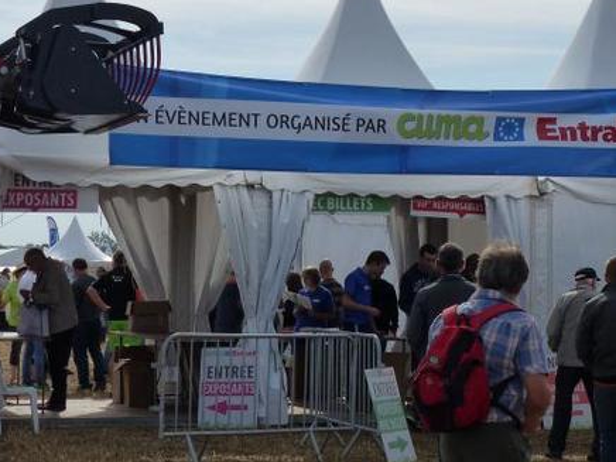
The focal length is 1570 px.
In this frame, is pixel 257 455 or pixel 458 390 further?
pixel 257 455

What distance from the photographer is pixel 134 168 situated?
14.8m

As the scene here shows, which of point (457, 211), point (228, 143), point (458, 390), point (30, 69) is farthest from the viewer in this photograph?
point (457, 211)

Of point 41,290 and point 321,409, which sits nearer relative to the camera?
point 321,409

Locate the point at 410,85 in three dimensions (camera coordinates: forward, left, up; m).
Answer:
(20.17, -1.32, 1.88)

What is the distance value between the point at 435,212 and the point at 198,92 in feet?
13.9

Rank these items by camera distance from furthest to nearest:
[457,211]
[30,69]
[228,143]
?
[457,211] → [228,143] → [30,69]

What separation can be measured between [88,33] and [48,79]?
1.99 feet

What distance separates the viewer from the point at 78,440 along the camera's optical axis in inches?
531

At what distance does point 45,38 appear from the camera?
11.3 meters

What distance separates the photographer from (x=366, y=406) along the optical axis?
12.4 m

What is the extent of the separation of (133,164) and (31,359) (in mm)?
4580

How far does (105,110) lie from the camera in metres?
11.5

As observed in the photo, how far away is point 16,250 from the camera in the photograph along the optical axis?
5023 centimetres

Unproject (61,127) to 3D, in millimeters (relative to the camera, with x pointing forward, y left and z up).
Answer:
(11914, 1867, 782)

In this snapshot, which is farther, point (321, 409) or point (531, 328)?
point (321, 409)

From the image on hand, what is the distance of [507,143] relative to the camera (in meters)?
15.5

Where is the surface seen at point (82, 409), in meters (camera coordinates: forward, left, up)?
(16.25, 2.31, -1.83)

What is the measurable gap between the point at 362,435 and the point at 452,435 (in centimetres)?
722

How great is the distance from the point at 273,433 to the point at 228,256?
4594 millimetres

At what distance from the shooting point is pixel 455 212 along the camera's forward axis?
17748 mm

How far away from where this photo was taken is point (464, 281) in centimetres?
1071

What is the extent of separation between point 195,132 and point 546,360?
336 inches
